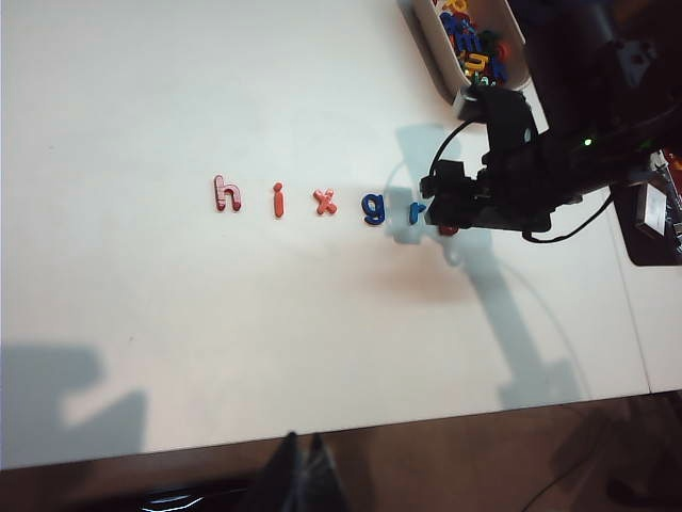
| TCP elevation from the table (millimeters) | 311 |
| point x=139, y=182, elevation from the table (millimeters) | 0 |
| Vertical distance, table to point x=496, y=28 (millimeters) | 35 |
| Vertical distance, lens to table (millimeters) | 408 |
